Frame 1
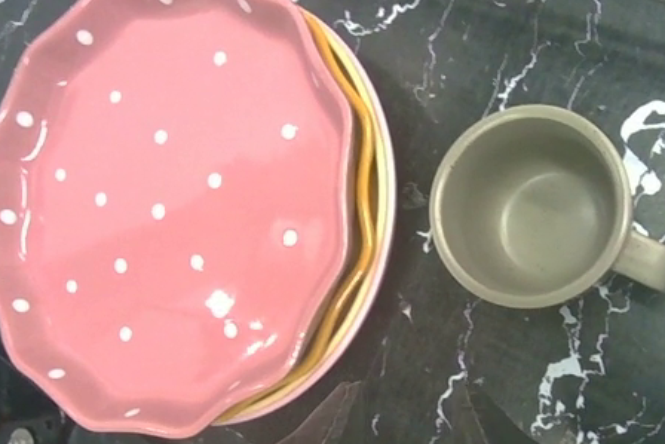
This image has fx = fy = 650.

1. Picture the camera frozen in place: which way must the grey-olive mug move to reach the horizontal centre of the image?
left
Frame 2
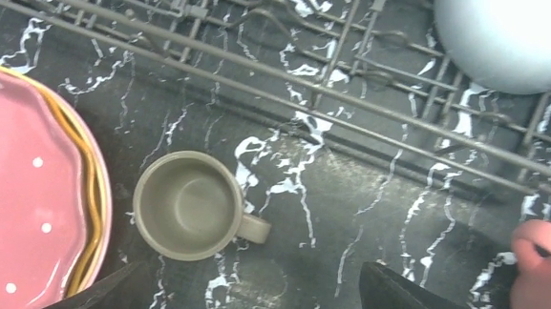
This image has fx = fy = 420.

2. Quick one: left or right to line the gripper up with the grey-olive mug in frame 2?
left
